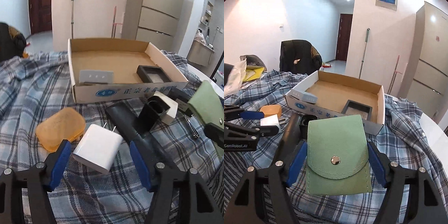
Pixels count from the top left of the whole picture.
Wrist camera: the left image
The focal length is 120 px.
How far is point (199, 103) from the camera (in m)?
0.107
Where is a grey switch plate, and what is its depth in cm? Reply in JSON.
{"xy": [96, 76], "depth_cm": 15.8}
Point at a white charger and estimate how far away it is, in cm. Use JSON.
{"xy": [97, 151], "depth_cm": 11.5}
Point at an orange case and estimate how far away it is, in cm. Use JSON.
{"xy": [60, 128], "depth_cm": 13.7}
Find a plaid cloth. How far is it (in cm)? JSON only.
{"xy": [3, 104], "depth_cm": 15.8}
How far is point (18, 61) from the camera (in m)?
0.233
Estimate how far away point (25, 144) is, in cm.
11.6
